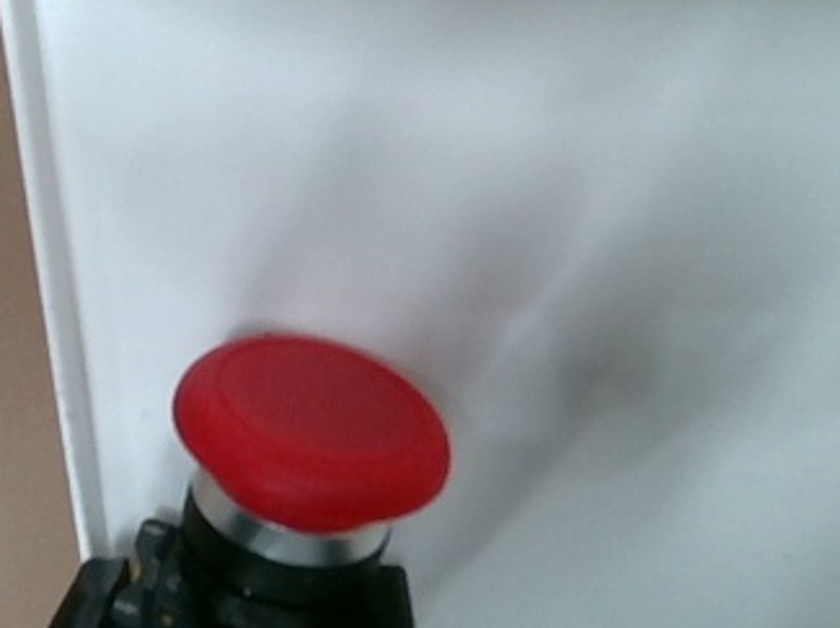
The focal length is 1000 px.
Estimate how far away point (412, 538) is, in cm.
18.0
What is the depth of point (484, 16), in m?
0.137
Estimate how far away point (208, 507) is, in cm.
14.0
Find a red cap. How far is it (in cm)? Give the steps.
Position in the image: (308, 435)
Opposite edges: (176, 390), (446, 480)
Size in pixels = sqrt((446 - 176)**2 + (480 - 390)**2) = 285 px
Actual size ~ 4.0 cm
Distance = focal length * actual size / size in pixels = 1000 * 4.0 / 285 = 14.0 cm
